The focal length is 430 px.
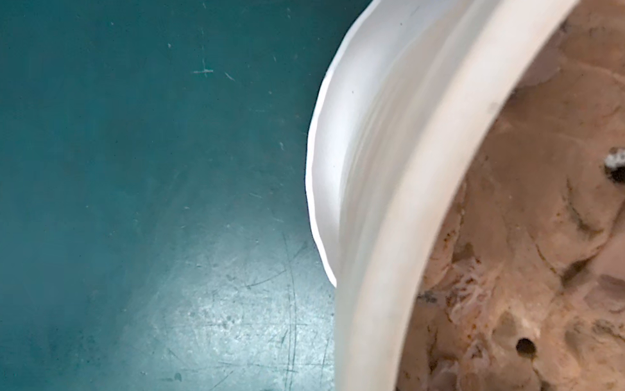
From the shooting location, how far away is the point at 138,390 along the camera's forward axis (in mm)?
256

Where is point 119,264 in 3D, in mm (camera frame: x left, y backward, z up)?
(96, -242, -33)

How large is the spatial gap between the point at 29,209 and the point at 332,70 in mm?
164

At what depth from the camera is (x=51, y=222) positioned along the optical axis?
0.239m

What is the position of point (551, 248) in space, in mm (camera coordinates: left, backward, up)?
(-60, -100, -12)

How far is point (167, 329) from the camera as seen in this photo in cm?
24.8

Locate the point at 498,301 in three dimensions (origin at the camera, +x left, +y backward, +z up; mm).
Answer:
(-48, -104, -26)

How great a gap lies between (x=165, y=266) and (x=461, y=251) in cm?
17.9

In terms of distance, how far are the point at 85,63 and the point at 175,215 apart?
77 millimetres

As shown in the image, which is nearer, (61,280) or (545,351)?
(545,351)

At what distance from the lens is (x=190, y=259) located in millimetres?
240

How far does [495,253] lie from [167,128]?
0.576ft

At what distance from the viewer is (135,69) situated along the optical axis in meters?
0.224

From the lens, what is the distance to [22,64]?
0.226m

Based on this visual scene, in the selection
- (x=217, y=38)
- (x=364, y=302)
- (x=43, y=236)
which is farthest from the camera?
(x=43, y=236)

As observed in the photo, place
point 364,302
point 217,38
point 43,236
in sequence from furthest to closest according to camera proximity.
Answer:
point 43,236
point 217,38
point 364,302

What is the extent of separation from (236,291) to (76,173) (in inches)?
3.69

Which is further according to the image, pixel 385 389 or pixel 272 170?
pixel 272 170

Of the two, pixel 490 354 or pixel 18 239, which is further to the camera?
pixel 18 239

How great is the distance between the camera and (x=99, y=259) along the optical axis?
242 millimetres

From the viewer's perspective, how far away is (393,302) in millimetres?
55

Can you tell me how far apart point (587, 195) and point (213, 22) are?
182mm

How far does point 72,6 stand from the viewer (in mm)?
220
